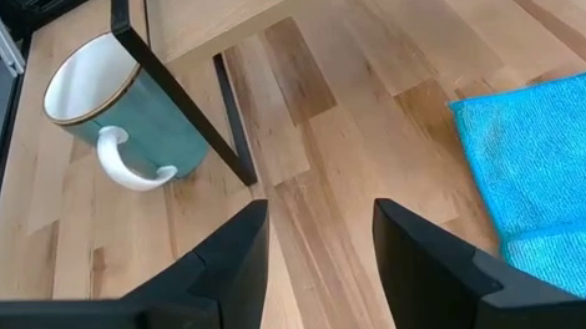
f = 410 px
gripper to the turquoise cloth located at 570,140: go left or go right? right
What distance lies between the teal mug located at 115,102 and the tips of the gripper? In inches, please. 9.2 in
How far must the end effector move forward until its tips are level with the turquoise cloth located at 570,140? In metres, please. 0.158 m
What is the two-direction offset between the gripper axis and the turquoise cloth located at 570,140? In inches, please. 7.0 in right and 1.4 in down
